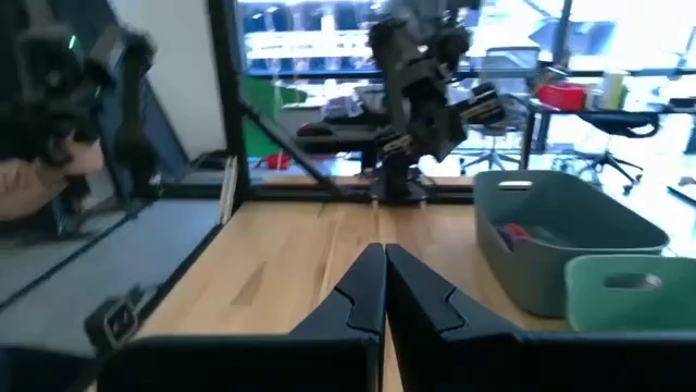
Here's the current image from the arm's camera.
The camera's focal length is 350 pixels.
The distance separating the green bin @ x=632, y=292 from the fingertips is 424 millimeters.
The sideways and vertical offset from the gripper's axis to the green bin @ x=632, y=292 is 301 millimeters right and 184 millimeters down.
